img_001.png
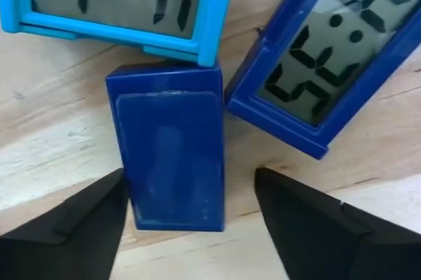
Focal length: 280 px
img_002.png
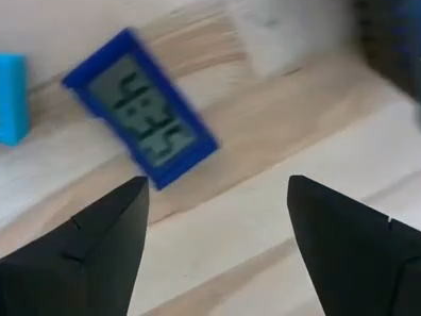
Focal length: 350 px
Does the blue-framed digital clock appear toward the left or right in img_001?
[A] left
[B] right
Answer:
B
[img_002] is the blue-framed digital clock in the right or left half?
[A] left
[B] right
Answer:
A
